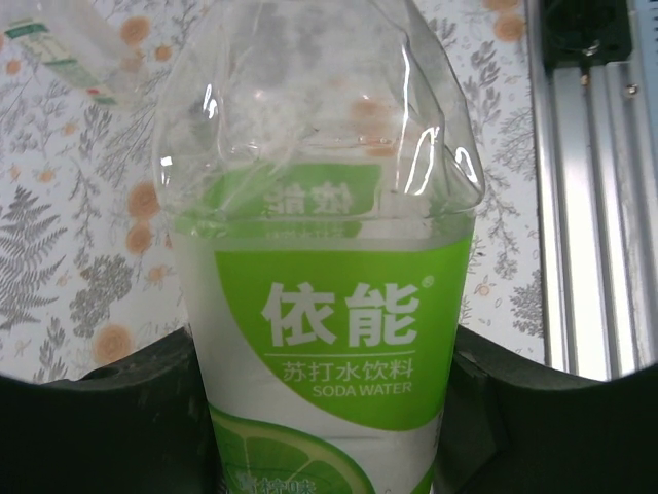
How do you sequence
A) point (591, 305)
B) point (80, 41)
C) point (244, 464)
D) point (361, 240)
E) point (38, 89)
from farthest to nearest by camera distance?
1. point (38, 89)
2. point (80, 41)
3. point (591, 305)
4. point (244, 464)
5. point (361, 240)

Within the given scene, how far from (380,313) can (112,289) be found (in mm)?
392

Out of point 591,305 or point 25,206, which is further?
point 25,206

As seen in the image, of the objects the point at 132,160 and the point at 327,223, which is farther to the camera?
the point at 132,160

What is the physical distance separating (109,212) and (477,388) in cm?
42.8

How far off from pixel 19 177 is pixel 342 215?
522 millimetres

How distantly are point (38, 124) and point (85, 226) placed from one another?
0.504ft

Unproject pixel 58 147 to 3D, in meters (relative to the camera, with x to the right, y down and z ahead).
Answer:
(-0.299, -0.112, 0.447)

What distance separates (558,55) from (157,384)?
0.421 metres

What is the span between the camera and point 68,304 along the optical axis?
0.397m

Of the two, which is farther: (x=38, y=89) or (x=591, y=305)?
(x=38, y=89)

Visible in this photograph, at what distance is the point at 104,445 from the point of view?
0.052 meters

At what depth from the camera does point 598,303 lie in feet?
1.028

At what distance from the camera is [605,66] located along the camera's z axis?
356 millimetres

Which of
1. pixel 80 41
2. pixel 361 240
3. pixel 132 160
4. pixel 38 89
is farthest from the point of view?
pixel 38 89

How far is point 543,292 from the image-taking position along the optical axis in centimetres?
32.2

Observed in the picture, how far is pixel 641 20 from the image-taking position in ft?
1.182

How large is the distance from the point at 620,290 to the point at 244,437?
34.0cm

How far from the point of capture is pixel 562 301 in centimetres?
31.8

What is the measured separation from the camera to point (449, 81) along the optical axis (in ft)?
1.231

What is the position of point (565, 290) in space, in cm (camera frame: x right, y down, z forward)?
(19.3, 3.4, 32.0)

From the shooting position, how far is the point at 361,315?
0.221 ft

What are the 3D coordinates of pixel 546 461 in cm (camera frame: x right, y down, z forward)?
(3.0, 2.9, 5.5)
